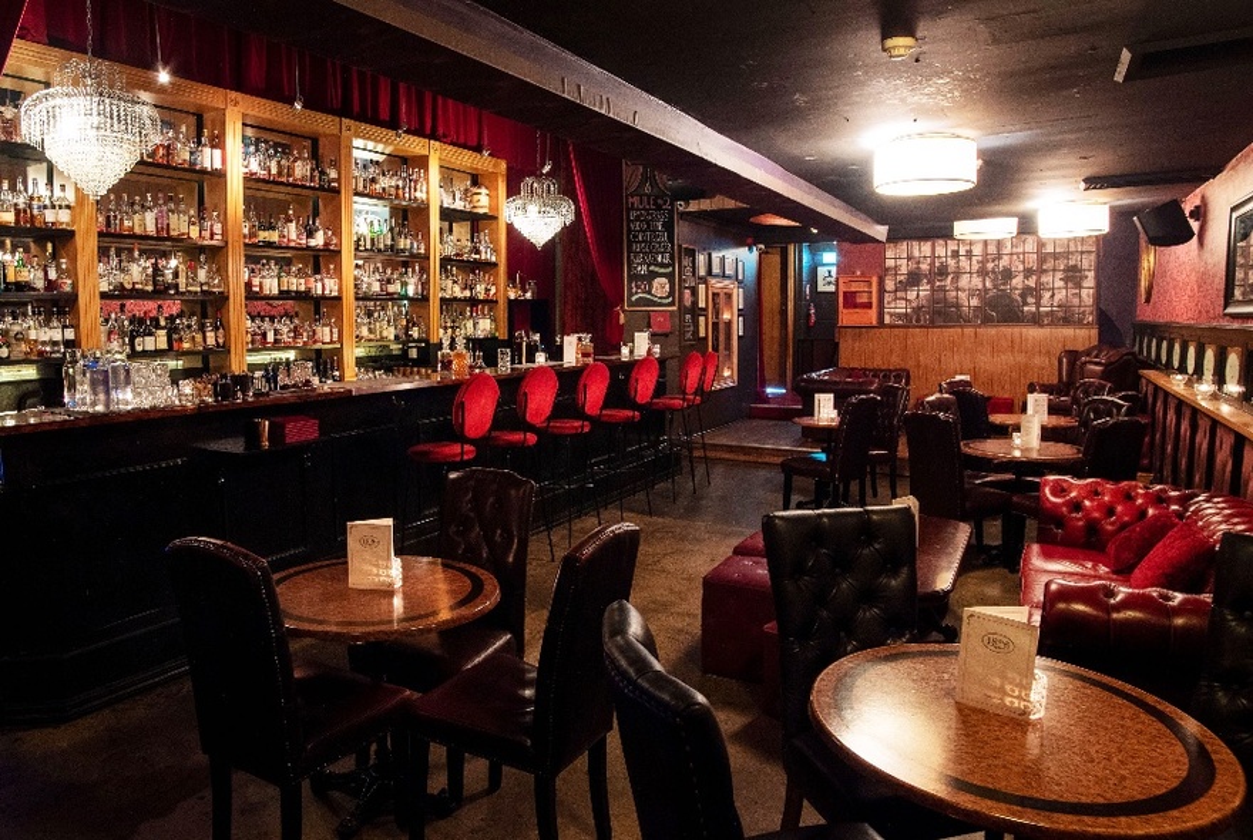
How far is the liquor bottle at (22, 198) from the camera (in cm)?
502.0
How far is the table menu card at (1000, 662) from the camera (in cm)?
197.4
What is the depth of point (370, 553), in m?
2.863
